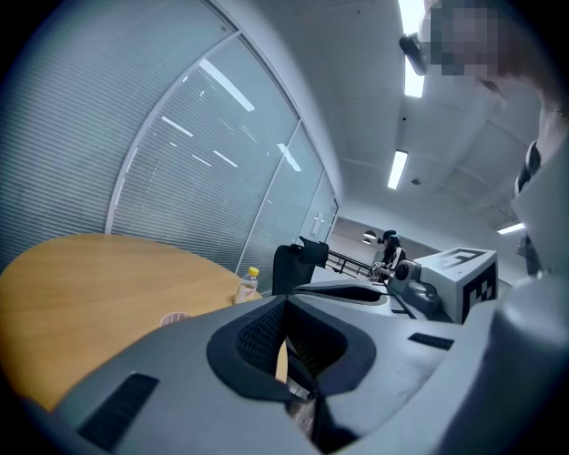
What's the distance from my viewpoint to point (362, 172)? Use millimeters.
The distance from the camera to point (362, 172) is 3334 millimeters.
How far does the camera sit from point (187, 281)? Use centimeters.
From where the picture was taken, point (187, 281) is about 49.0 centimeters away.
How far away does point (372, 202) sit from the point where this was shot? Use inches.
From the lens, point (372, 202) is about 138.4 inches away.
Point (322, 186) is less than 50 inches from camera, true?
no
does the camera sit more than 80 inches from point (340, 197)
yes
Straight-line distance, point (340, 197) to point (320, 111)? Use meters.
The real-world distance between point (340, 197) and point (320, 111) is approximately 2.250 meters.
